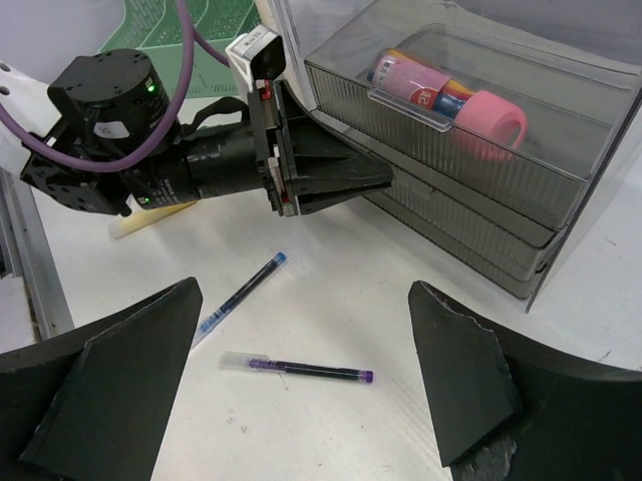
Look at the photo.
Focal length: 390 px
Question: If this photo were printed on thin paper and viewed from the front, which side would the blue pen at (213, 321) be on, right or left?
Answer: left

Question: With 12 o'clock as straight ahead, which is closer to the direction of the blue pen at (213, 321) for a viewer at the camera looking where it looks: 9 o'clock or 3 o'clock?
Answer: 9 o'clock

